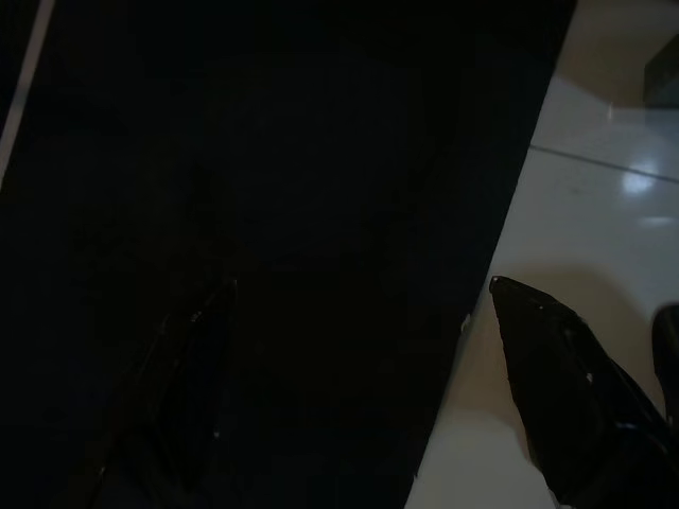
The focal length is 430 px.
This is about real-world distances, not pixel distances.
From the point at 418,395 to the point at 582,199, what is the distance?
1.078ft

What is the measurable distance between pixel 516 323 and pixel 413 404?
460 millimetres

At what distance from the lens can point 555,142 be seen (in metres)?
0.55

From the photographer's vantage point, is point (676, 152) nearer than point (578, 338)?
No

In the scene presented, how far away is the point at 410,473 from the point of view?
1.703 ft

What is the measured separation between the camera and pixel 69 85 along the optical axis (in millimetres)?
773

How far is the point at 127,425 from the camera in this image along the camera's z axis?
2.53 inches

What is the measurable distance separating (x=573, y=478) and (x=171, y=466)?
0.07 m

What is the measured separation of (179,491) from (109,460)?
0.02 meters

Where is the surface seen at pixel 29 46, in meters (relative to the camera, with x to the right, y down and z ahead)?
(-0.570, -0.384, 0.770)

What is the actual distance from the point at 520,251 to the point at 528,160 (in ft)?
0.39

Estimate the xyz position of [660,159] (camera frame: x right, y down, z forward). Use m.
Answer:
(0.408, -0.122, 0.534)

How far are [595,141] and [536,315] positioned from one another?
570 mm

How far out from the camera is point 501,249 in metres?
0.54

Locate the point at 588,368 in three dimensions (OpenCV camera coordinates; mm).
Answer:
(43, 19, 72)

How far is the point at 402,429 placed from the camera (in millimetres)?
522

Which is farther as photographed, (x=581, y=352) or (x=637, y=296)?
(x=637, y=296)

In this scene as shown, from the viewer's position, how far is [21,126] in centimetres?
77.8

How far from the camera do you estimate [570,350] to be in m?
0.08

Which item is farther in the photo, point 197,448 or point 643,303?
point 643,303

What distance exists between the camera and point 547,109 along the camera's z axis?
0.55 m
